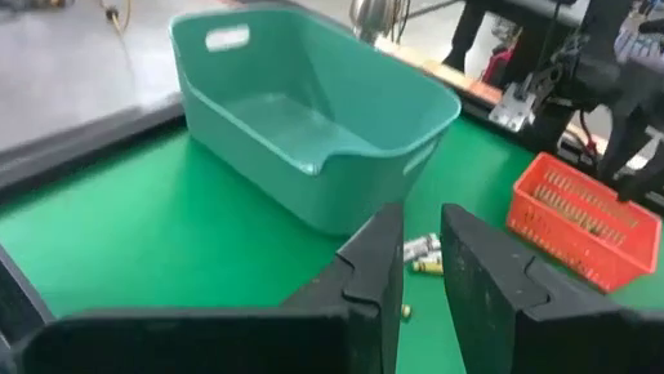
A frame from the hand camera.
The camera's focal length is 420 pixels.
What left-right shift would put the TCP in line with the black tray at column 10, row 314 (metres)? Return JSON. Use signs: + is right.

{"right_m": -0.229}

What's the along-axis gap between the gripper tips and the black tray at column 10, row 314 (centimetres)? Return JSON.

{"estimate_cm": 9.6}

